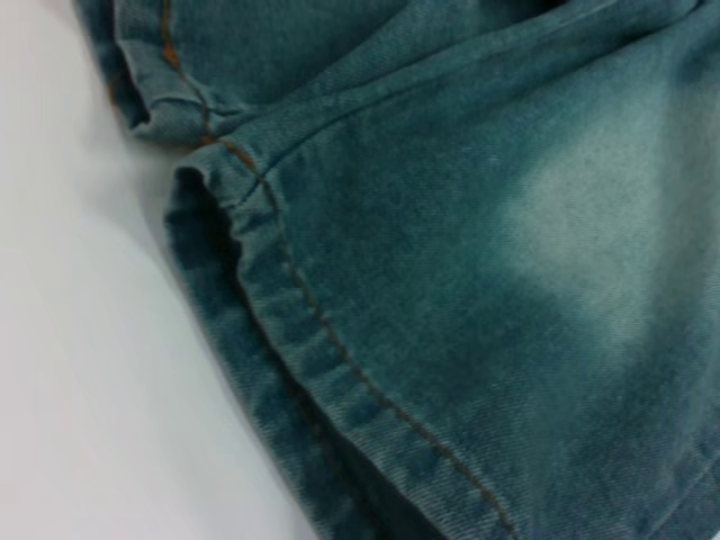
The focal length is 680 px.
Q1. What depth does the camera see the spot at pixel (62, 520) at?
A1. About 15.4 cm

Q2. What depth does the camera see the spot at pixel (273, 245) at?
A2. About 19.0 cm

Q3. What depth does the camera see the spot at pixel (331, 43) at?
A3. About 23.0 cm

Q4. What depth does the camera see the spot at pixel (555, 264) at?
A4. About 23.6 cm

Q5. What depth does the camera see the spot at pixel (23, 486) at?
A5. About 15.3 cm

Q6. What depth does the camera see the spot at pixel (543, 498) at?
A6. About 20.2 cm

